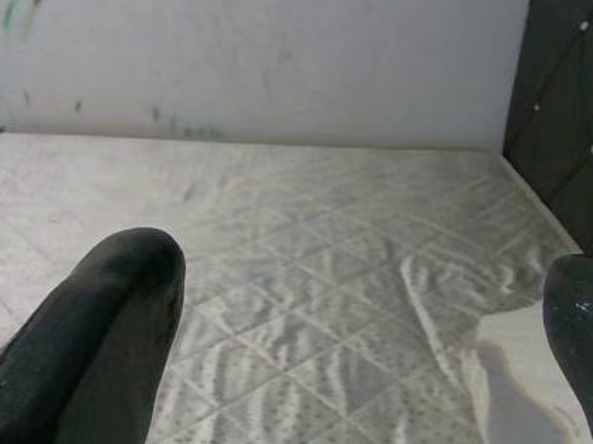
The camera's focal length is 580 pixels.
From where the picture was taken, point <339, 204> is about 109.8 cm away.
In the depth comparison of point <178, 0> and point <500, 440>, the closer one is point <500, 440>.
Relative to the camera, point <231, 146> sits at a depth of 134.8 cm.
The real-world distance between point <254, 287> and point <407, 422> is approximately 31.6 cm.
